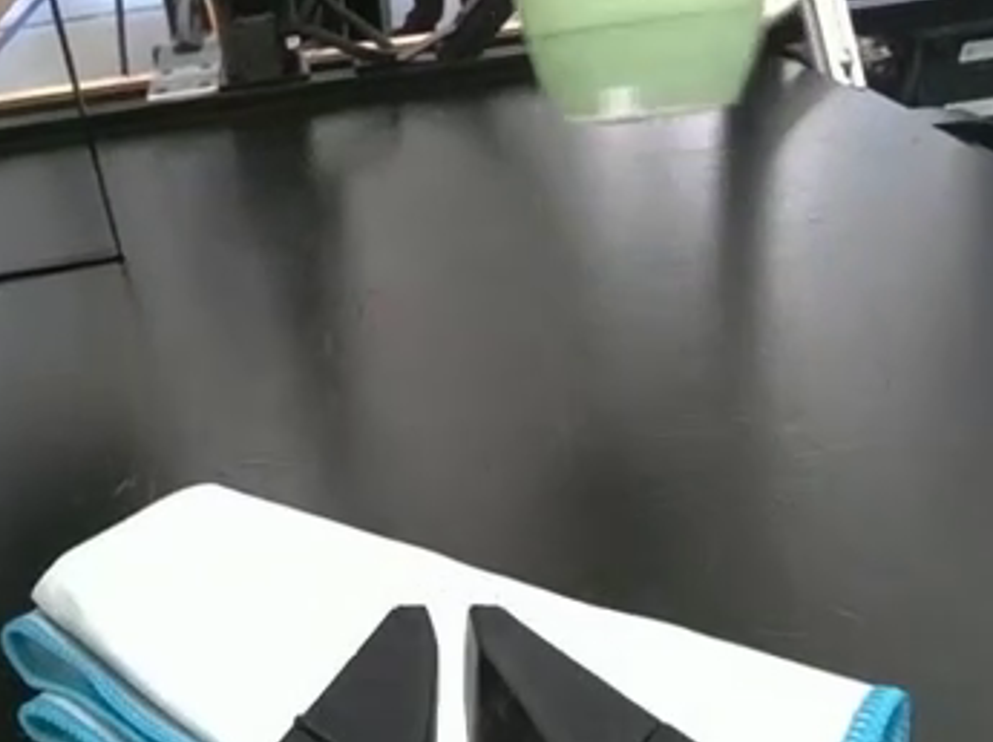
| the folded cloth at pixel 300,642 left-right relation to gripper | Left |
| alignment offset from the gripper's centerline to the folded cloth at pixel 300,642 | 2.7 cm to the left, 6.5 cm down |
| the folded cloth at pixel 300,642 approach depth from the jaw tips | 11.9 cm |
